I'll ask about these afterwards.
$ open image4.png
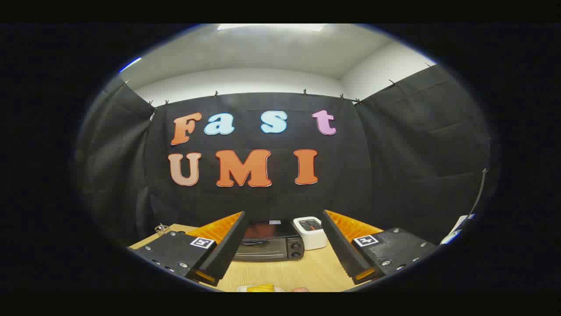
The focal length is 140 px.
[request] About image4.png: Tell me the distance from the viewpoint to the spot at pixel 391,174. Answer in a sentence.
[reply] Along the camera's viewing axis, the spot at pixel 391,174 is 824 millimeters out.
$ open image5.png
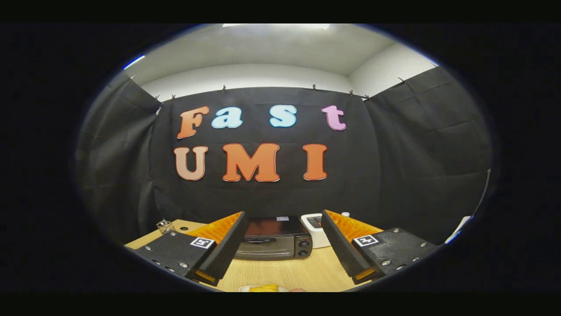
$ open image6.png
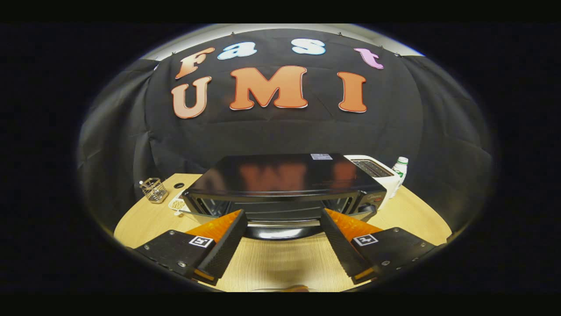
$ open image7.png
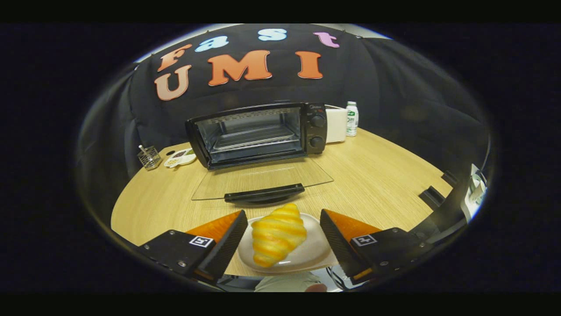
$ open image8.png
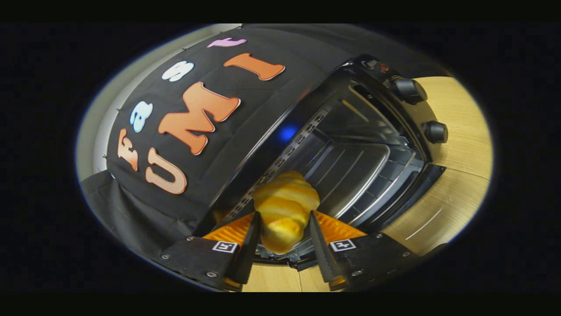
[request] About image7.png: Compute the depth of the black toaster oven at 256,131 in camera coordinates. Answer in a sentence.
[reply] The camera sees the black toaster oven at 256,131 at a depth of 483 millimeters.
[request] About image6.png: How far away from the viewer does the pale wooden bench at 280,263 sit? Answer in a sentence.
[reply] The camera is separated from the pale wooden bench at 280,263 by 228 millimeters.
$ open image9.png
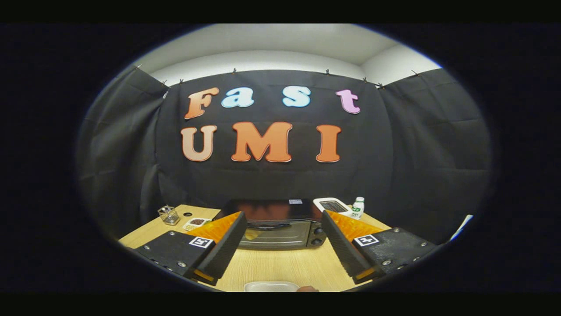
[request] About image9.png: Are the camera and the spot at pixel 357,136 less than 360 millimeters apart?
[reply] No
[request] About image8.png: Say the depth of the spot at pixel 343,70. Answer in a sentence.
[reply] Looking through the camera, the spot at pixel 343,70 is about 95 millimeters away.
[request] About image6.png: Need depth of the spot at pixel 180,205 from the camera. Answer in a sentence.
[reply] From the lens, the spot at pixel 180,205 is about 391 millimeters away.
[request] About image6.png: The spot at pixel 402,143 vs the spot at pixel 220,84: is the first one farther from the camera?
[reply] Yes
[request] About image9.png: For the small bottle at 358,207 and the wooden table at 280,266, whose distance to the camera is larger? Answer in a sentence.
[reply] From the camera's viewpoint, the farther of the small bottle at 358,207 and the wooden table at 280,266 is the small bottle.
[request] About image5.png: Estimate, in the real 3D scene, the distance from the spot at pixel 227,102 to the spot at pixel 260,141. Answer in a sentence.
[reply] The spot at pixel 227,102 and the spot at pixel 260,141 sit about 448 millimeters from each other.
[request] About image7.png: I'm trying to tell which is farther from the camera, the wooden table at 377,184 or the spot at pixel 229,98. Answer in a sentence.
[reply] As for the wooden table at 377,184 and the spot at pixel 229,98, the farther away is the spot at pixel 229,98.
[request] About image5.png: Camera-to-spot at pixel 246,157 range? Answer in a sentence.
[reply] Seen from the camera, the spot at pixel 246,157 lies at a depth of 875 millimeters.
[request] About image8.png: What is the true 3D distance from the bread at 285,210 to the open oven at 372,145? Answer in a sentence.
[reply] The estimated distance from the open oven at 372,145 to the bread at 285,210 is 146 millimeters.
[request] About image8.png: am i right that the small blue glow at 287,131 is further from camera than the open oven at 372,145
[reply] No
